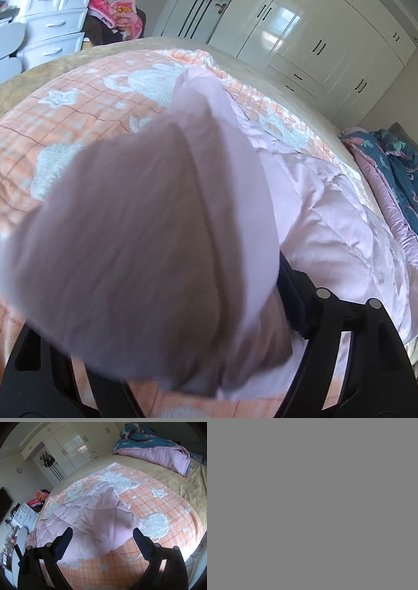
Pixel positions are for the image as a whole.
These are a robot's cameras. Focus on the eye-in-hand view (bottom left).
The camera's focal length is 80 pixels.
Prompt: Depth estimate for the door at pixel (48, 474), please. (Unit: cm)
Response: 259.1 centimetres

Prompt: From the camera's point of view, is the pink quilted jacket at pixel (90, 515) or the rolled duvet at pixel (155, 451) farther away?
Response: the rolled duvet

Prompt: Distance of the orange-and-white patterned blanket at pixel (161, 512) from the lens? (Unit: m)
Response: 0.203 metres

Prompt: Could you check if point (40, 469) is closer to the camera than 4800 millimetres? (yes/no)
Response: yes

